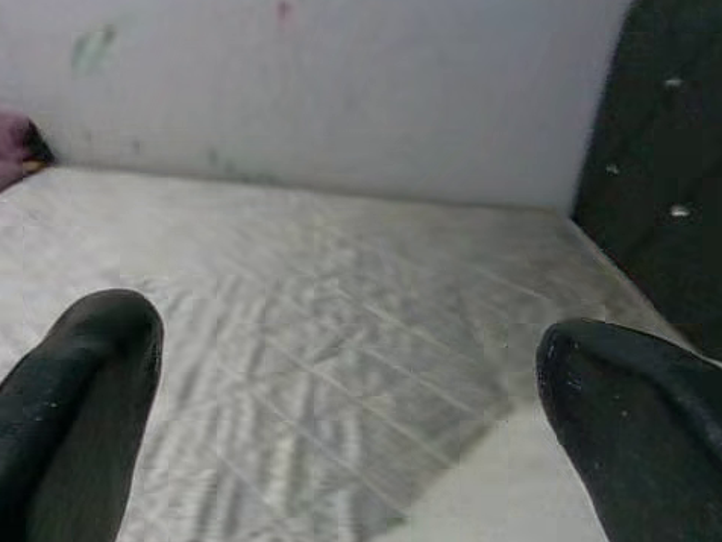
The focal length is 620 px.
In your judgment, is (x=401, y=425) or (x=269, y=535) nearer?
(x=269, y=535)

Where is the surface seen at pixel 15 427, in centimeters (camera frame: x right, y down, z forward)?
(-3.5, 1.6, 6.0)

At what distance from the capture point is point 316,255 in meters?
1.094

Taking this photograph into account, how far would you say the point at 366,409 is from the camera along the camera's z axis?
28.23 inches

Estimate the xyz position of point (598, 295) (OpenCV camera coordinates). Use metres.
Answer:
(0.402, 0.043, 1.076)

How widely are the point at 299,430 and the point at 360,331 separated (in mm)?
235

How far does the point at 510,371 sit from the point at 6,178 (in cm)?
106.3

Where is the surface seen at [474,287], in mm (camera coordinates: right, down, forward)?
(188, 29, 1050)

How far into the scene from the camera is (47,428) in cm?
6.1

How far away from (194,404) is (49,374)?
2.117 feet

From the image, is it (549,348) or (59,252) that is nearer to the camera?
(549,348)

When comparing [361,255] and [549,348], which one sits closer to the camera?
[549,348]

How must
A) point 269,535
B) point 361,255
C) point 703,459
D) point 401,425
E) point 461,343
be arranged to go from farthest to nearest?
point 361,255 → point 461,343 → point 401,425 → point 269,535 → point 703,459

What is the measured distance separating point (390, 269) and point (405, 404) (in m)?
0.378

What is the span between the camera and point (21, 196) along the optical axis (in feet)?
3.933

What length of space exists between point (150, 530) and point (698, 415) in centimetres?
54.3

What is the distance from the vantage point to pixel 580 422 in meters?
0.093

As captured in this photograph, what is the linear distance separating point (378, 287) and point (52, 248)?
547 millimetres

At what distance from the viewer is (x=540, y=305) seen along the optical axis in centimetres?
101.3

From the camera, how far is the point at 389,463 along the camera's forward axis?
2.098 ft

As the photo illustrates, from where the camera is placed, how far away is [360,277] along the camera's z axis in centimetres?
103.6

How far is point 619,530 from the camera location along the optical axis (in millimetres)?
84

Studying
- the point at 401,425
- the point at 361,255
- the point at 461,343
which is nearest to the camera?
the point at 401,425
